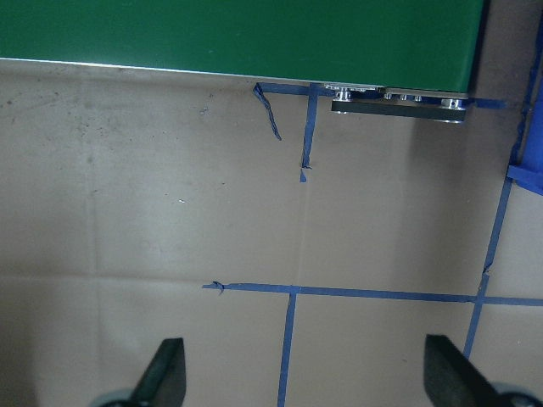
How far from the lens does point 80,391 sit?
52.9 centimetres

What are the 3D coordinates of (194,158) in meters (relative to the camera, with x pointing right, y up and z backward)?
(-0.089, 0.051, -0.447)

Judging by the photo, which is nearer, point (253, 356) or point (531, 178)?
point (531, 178)

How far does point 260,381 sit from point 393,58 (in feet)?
1.397

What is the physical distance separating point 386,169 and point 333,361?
0.263 meters

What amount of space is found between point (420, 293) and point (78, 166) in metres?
0.438

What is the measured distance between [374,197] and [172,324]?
297 mm

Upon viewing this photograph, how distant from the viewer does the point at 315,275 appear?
48.8 cm

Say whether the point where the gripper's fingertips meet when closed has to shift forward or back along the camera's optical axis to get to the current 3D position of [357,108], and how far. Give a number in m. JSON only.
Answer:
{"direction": "forward", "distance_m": 0.226}

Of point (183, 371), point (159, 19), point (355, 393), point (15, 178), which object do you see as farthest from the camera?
point (355, 393)

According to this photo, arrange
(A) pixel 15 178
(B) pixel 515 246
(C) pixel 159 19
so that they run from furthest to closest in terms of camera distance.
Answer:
(B) pixel 515 246 > (A) pixel 15 178 > (C) pixel 159 19

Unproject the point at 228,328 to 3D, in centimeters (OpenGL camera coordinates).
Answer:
(-5.7, -16.0, -50.6)

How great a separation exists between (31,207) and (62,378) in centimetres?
23.8

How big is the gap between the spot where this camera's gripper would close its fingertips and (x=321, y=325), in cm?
36.4

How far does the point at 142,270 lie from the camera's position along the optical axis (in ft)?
1.584

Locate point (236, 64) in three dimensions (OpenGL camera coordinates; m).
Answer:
(-0.033, 0.125, -0.353)

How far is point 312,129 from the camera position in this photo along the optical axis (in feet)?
1.444

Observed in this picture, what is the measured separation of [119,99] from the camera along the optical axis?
428 mm

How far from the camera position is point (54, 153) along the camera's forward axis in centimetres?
44.3

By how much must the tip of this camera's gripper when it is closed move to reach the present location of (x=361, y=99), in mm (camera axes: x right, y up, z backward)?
(74, 159, -226)

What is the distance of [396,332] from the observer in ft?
1.678

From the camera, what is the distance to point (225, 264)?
18.99 inches

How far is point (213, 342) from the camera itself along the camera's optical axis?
0.511 meters

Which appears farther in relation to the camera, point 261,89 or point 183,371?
point 261,89

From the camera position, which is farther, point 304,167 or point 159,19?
point 304,167

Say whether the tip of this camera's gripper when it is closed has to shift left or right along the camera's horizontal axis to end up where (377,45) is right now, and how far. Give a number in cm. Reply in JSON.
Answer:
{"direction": "right", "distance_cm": 8.2}
